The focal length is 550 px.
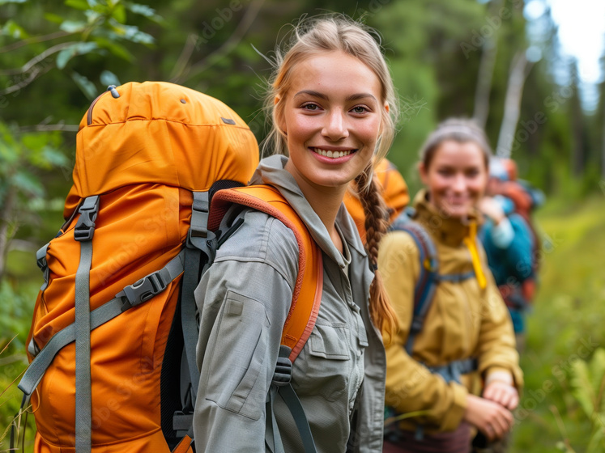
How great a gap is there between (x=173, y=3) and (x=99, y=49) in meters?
3.68

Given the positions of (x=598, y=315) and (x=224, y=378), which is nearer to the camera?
(x=224, y=378)

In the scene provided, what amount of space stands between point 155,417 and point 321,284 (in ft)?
2.21

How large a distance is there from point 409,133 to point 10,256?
779 cm

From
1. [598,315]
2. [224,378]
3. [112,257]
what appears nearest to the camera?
[224,378]

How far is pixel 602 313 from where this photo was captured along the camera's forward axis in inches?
259

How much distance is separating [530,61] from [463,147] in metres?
26.8

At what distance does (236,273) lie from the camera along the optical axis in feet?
4.58

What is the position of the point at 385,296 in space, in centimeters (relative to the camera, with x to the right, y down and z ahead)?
(31, 27, 206)

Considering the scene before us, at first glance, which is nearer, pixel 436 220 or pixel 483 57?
pixel 436 220

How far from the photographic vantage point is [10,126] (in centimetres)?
416

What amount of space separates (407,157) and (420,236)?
8.74 metres

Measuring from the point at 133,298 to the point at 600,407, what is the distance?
4140 millimetres

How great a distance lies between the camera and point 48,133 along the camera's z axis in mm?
3910

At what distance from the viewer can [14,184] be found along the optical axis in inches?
159

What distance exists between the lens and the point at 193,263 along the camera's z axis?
176cm

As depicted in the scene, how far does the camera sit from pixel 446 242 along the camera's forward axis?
3.20m

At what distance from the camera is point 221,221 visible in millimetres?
1649

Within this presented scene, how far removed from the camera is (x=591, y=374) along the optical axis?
15.7ft

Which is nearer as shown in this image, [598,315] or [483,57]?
[598,315]

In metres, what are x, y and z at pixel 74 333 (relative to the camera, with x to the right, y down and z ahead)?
(-0.69, 0.32, 1.67)

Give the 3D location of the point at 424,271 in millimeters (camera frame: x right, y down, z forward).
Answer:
(665, 244, 2944)

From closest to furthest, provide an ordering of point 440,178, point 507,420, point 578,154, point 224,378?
point 224,378 < point 507,420 < point 440,178 < point 578,154
